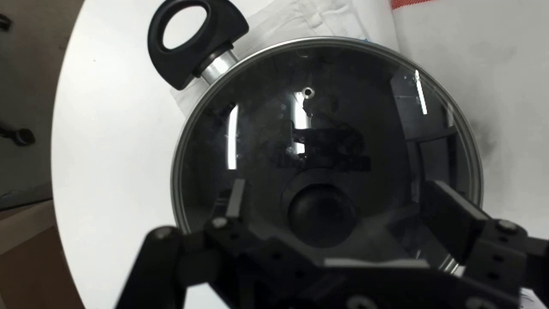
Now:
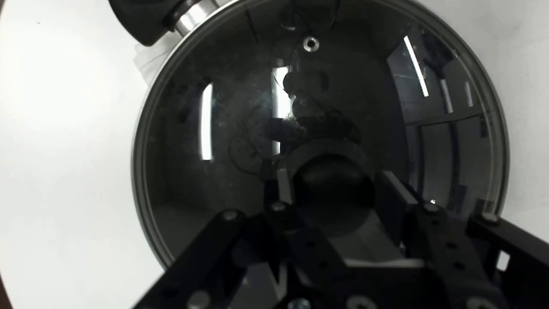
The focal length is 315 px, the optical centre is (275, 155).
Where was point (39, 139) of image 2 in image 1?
[95, 154]
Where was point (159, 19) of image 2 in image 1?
[189, 71]
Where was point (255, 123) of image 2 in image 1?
[263, 153]
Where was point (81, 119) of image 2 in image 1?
[128, 138]
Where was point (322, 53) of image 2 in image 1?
[317, 97]
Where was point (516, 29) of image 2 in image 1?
[512, 54]
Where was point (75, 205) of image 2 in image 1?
[124, 207]
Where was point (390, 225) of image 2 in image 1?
on the gripper
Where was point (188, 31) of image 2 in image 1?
[213, 80]
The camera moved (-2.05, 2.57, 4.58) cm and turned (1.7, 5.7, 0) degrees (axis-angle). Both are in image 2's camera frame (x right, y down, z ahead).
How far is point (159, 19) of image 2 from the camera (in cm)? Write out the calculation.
In image 1: (189, 71)
Lens distortion: small
Corrected for the turn = (189, 71) rotated by (-1.7, -5.7, 0) degrees = (155, 78)
Parallax in y = 78 - 19 = 59 px
Pixels from centre = 78 - 155 = -77 px
Depth = (focal length × move down - pixels from centre × move ahead) / parallax = (315 × 2.57 - (-77) × 4.58) / 59 = (809.55 - (-352.66)) / 59 = 1162.21 / 59 = 19.7 cm
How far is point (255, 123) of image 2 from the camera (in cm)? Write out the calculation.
In image 1: (263, 153)
Lens distortion: small
Corrected for the turn = (263, 153) rotated by (-1.7, -5.7, 0) degrees = (231, 162)
Parallax in y = 162 - 123 = 39 px
Pixels from centre = 162 - 155 = 7 px
Depth = (focal length × move down - pixels from centre × move ahead) / parallax = (315 × 2.57 - 7 × 4.58) / 39 = (809.55 - 32.06) / 39 = 777.49 / 39 = 19.9 cm
